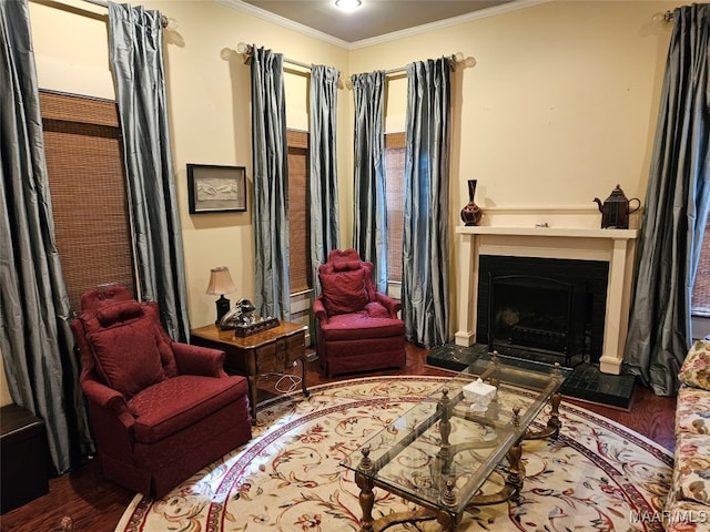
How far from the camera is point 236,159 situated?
12.8 feet

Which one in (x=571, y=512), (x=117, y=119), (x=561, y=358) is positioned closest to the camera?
(x=571, y=512)

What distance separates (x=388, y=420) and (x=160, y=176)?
2320 millimetres

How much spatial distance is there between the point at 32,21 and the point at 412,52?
3.16 m

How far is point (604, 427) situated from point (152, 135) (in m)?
3.61

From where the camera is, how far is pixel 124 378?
8.72 feet

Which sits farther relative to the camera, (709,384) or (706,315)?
(706,315)

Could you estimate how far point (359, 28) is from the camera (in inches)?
176

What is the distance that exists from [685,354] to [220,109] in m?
4.06

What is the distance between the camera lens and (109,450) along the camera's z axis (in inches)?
99.3

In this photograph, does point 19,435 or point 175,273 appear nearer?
point 19,435

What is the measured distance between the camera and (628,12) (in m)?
3.54

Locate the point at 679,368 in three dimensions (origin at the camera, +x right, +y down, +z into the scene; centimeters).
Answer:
(245, 77, 350)

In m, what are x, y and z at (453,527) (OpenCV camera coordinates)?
(0.38, 1.02, 1.80)

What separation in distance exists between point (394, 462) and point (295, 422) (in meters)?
1.25

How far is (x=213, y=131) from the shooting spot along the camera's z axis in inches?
146

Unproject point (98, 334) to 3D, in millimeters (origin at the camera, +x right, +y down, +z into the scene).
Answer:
(-1466, 389, 2645)

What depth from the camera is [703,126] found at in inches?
129

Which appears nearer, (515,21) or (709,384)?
(709,384)

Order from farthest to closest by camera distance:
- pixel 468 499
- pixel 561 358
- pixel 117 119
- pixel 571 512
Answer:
pixel 561 358
pixel 117 119
pixel 571 512
pixel 468 499

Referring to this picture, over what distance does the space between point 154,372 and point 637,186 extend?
12.4 ft

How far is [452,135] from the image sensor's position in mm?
4449

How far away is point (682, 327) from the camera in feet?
11.4
